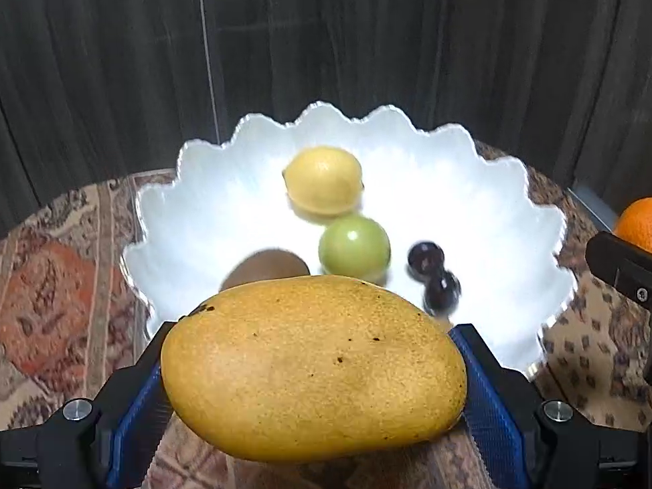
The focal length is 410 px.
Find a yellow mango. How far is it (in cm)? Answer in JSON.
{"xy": [305, 368], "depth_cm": 8.3}
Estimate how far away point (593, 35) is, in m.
0.38
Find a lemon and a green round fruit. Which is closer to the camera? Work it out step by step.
Lemon: pixel (323, 178), depth ≈ 30.3 cm
Green round fruit: pixel (353, 247), depth ≈ 25.5 cm
Depths: 25.5 < 30.3
Closer: green round fruit
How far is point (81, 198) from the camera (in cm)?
36.5
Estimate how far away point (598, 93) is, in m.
0.40
